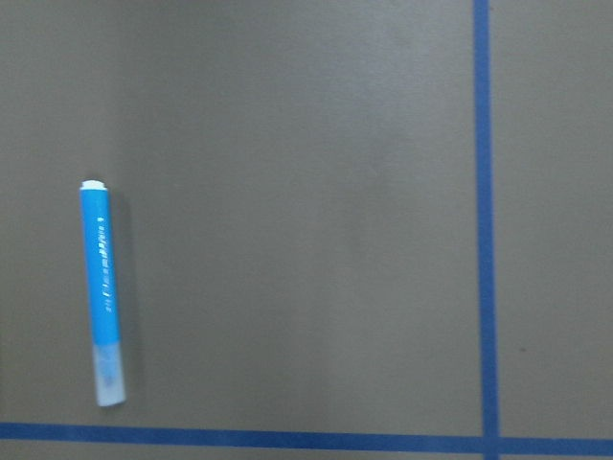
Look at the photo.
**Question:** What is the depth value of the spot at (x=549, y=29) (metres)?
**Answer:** Around 0.287 m

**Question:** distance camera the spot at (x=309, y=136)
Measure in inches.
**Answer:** Around 11.1 in

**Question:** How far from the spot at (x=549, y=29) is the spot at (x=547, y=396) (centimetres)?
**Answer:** Around 23.2 cm

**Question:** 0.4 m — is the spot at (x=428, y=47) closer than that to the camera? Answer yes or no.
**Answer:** Yes

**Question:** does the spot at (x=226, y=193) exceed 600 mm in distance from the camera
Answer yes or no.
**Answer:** No

